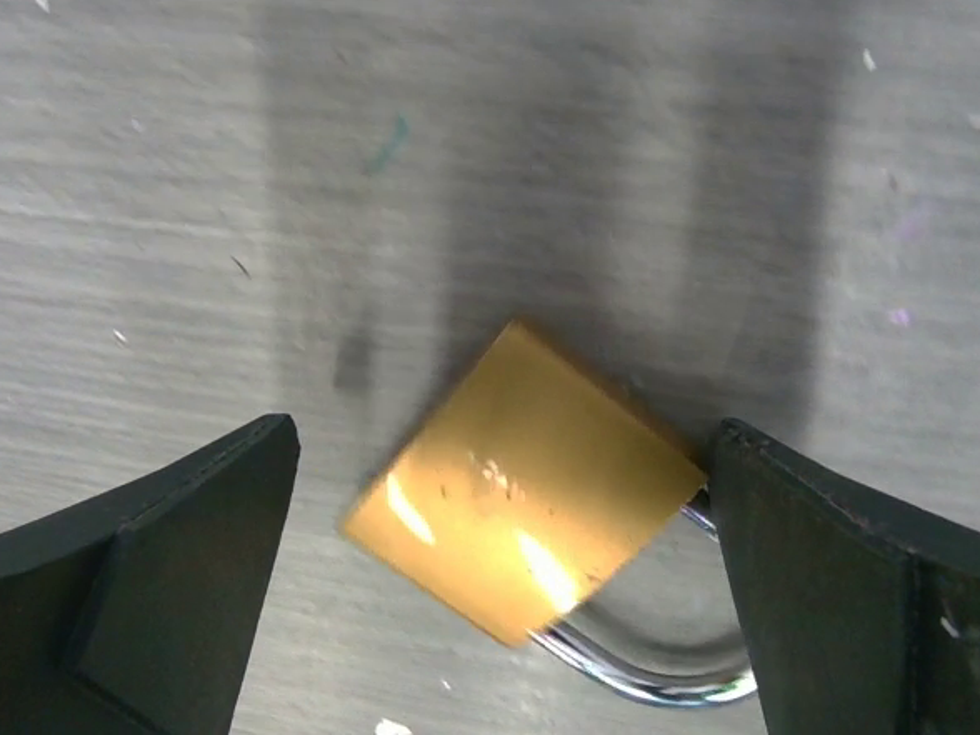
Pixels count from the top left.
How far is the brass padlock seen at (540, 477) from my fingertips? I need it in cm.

~1.3 cm

